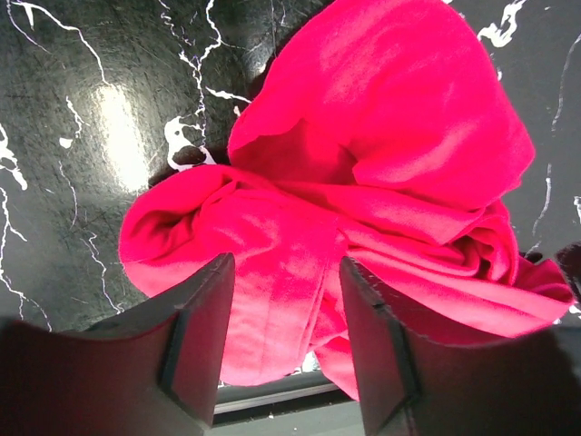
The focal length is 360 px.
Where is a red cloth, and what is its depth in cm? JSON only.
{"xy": [379, 145], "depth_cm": 17.9}
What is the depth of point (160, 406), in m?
0.07
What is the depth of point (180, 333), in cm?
7.9
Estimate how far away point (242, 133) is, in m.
0.17
